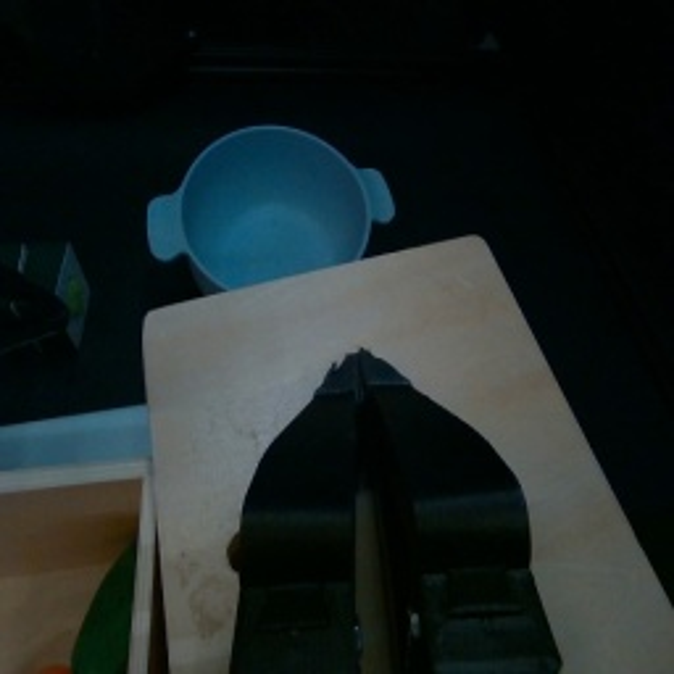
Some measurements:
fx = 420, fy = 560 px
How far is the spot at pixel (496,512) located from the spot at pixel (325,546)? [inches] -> About 1.2 inches.
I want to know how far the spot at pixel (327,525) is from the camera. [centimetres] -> About 7.1 centimetres.
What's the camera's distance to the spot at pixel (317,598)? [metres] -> About 0.070 metres.
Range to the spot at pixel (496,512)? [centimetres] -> About 7.1 centimetres.
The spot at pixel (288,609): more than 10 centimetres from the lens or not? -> No.
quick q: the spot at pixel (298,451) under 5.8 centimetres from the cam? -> No.
